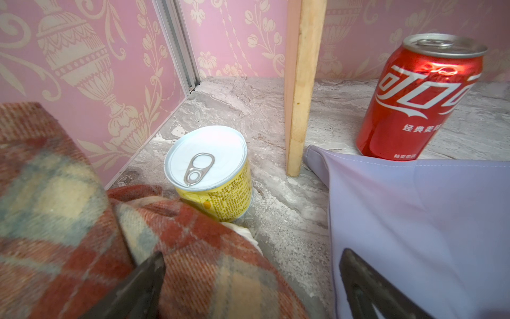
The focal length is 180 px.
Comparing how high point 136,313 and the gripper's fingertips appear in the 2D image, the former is lower.
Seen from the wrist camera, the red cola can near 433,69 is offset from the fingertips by 14.0 cm to the right.
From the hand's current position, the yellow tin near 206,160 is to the left.
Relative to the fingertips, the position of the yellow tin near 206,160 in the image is higher.
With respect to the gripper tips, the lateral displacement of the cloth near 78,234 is 9.1 cm to the left.
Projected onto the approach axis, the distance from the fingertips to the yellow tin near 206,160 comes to 7.8 cm.
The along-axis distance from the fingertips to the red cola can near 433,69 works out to 9.0 cm.
